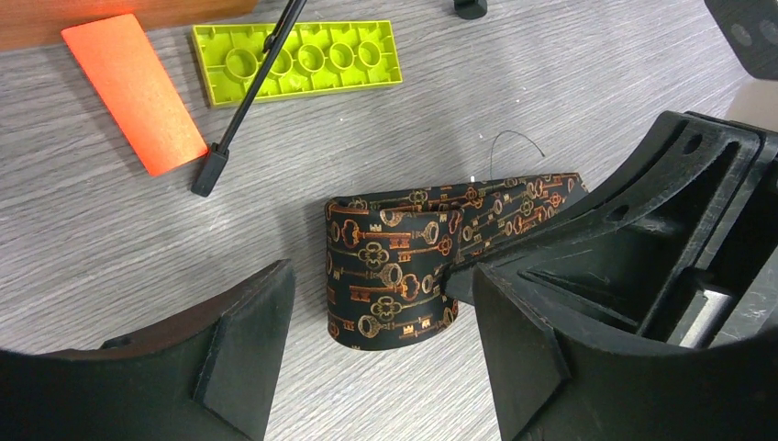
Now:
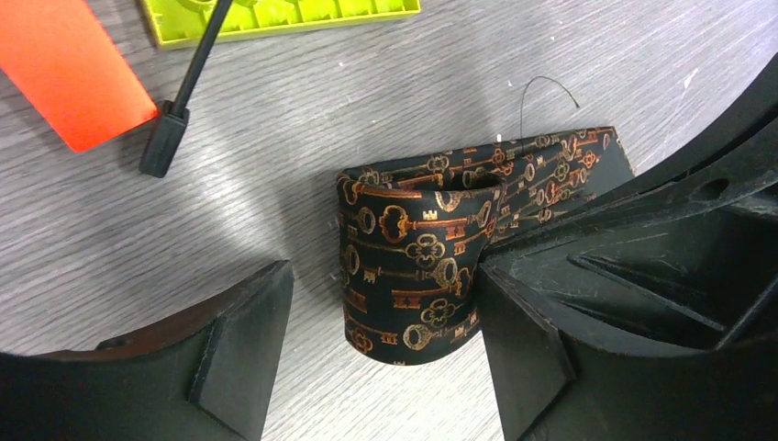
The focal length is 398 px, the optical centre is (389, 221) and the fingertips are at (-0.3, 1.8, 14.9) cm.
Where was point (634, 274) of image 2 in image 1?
[570, 284]
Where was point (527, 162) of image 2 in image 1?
[494, 198]
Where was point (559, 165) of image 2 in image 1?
[524, 202]
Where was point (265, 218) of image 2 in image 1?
[279, 233]
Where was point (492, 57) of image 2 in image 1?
[465, 115]
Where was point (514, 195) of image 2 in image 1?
[484, 225]
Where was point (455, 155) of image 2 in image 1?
[433, 191]
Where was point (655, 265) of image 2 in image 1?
[585, 277]
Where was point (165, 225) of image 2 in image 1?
[204, 233]
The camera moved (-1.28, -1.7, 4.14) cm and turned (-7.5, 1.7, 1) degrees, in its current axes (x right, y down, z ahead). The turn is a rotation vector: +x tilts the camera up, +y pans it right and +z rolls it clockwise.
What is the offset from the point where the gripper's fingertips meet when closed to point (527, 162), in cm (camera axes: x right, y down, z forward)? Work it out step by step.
In image 1: (494, 198)
Lens distortion: small
Without the rotation = (494, 198) rotated by (7.5, -1.7, -1) degrees = (482, 144)
Shift in x = 482 - 527 = -45 px
Pixels from centre = 482 - 389 = 93 px
Depth = (focal length * move right - pixels from centre * move ahead) / shift = (398 * (-1.28) - 93 * 4.14) / (-45) = (-509.44 - 385.02) / (-45) = -894.46 / (-45) = 19.9 cm
Right of the camera = (x - centre x) * depth / focal length = (527 - 389) * 19.9 / 398 = 6.9 cm
Down from the camera = (y - centre y) * depth / focal length = (162 - 221) * 19.9 / 398 = -2.9 cm
From the fingertips = (right, down, depth) - fingertips = (6.9, -2.9, 19.9) - (-0.3, 1.8, 14.9) = (7.2, -4.7, 5.0) cm
Between the fingers? no
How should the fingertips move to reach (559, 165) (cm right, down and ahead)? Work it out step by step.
In image 1: (524, 202)
Lens distortion: small
Without the rotation = (524, 202) rotated by (7.5, -1.7, -1) degrees = (512, 147)
Shift in x = 512 - 559 = -47 px
Pixels from centre = 512 - 389 = 123 px
Depth = (focal length * move right - pixels from centre * move ahead) / shift = (398 * (-1.28) - 123 * 4.14) / (-47) = (-509.44 - 509.22) / (-47) = -1018.66 / (-47) = 21.7 cm
Right of the camera = (x - centre x) * depth / focal length = (559 - 389) * 21.7 / 398 = 9.3 cm
Down from the camera = (y - centre y) * depth / focal length = (165 - 221) * 21.7 / 398 = -3.1 cm
From the fingertips = (right, down, depth) - fingertips = (9.3, -3.1, 21.7) - (-0.3, 1.8, 14.9) = (9.6, -4.9, 6.8) cm
Between the fingers? no
